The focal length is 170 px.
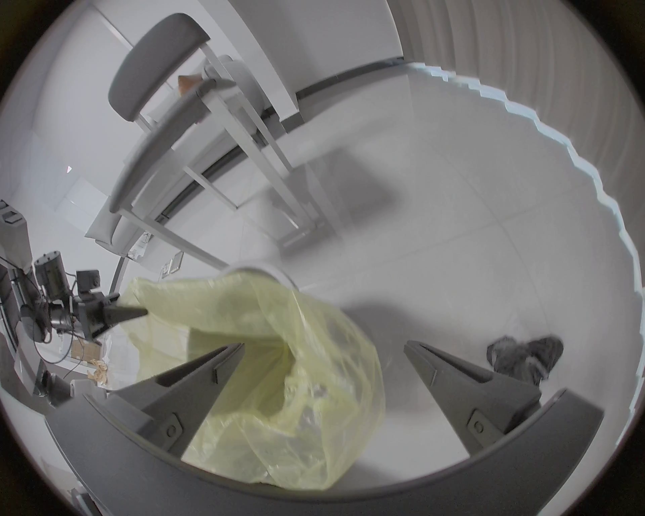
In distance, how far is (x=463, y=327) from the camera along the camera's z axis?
0.274m

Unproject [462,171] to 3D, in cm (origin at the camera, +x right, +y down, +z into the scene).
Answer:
(42.5, -26.3, 40.4)

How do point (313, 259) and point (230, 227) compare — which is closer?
point (313, 259)

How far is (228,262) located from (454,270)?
0.731 meters

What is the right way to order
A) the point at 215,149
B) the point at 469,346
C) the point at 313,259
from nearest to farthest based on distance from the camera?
the point at 469,346, the point at 313,259, the point at 215,149

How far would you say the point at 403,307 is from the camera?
0.341 metres

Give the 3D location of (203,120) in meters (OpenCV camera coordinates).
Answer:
(-0.207, -0.239, 0.216)

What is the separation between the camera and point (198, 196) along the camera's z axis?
118.5cm

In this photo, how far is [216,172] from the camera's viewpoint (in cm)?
123.2

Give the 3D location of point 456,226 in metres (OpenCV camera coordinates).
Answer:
(0.328, -0.077, 0.357)

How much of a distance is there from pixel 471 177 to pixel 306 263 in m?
0.554

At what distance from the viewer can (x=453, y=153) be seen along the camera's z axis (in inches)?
17.38

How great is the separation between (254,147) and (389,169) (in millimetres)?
421

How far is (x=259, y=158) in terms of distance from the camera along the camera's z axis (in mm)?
309

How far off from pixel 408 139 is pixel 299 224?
527 mm

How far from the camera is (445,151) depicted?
0.456 meters

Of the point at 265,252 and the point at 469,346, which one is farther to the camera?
the point at 265,252

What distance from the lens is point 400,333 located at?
1.058 feet

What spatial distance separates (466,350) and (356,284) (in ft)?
0.904

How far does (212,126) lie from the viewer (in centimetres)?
23.1

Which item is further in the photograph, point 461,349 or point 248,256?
point 248,256

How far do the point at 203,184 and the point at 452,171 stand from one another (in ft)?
3.031

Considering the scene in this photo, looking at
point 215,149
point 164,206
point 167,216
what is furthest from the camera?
point 167,216
